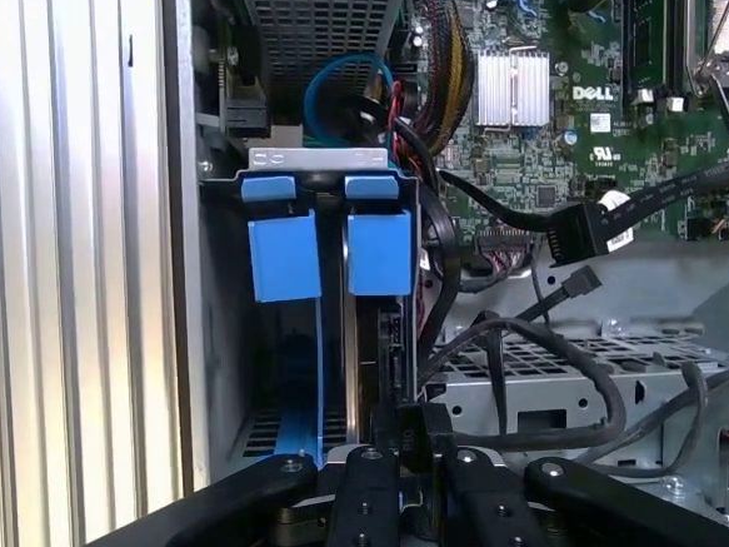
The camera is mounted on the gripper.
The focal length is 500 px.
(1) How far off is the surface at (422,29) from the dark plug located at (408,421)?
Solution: The real-world distance between the dark plug located at (408,421) and the surface at (422,29) is approximately 8.8 in.
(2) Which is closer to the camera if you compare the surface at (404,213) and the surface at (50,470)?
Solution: From the camera's viewpoint, the closer of the surface at (404,213) and the surface at (50,470) is the surface at (404,213).
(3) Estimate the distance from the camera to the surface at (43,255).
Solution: In camera coordinates, the surface at (43,255) has a depth of 11.7 in.
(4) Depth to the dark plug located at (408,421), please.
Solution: In this image, the depth of the dark plug located at (408,421) is roughly 6.1 in.
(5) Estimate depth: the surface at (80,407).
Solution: Seen from the camera, the surface at (80,407) lies at a depth of 12.0 in.
